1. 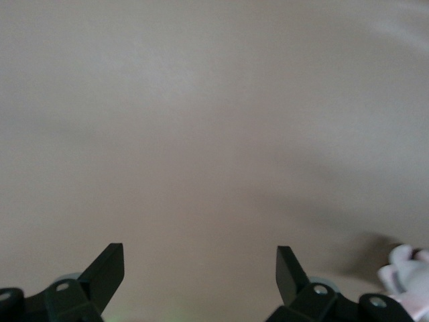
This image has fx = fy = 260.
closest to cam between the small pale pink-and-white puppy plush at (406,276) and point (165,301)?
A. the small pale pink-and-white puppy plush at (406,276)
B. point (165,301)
A
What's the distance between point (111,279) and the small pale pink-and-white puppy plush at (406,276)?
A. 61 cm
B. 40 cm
A
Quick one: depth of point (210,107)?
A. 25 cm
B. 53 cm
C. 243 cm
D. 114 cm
B
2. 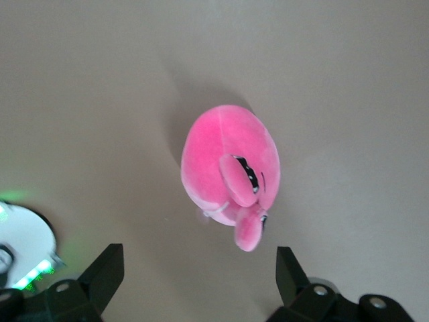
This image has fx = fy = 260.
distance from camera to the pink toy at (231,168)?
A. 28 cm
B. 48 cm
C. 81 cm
A
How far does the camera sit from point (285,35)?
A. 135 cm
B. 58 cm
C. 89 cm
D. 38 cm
D
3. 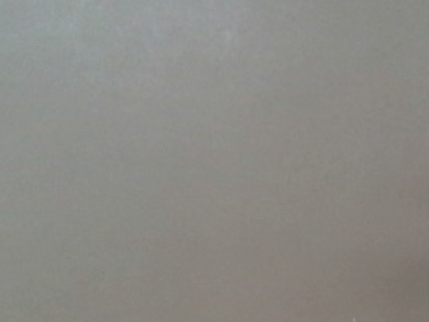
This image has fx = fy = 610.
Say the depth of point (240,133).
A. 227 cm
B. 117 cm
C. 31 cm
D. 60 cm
D
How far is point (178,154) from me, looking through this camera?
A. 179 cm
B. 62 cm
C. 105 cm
B
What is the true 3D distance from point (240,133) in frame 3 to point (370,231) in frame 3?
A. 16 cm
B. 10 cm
A
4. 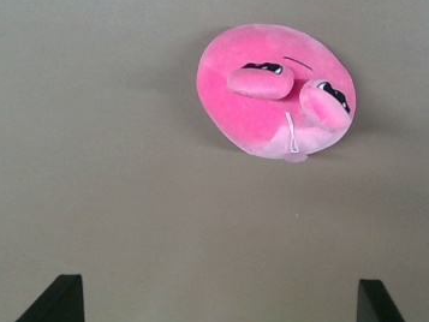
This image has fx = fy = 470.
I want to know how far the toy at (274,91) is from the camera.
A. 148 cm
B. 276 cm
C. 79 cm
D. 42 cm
D
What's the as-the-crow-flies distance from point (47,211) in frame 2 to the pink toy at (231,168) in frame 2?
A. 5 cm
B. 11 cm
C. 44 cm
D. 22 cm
C
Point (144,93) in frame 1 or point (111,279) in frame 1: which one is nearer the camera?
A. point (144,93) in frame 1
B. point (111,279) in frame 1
B
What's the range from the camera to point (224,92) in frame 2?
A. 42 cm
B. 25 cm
A
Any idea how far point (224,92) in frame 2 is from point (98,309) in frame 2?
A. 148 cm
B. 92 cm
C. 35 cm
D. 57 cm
C
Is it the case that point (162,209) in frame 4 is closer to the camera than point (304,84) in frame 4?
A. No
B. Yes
A
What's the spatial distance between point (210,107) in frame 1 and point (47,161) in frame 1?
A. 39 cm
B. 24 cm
A
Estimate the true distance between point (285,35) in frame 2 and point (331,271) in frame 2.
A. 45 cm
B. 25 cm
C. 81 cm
A
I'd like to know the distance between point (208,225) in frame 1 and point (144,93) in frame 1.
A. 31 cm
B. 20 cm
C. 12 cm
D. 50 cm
A
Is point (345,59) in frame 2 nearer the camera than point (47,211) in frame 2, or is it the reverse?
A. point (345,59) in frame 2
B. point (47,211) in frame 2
A
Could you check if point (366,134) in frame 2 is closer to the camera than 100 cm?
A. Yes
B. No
A
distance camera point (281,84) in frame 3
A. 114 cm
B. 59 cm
B
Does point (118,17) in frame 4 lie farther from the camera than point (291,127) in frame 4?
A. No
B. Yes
B
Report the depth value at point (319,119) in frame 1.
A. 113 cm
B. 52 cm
B
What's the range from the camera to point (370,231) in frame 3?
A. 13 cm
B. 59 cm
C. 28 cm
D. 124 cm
B
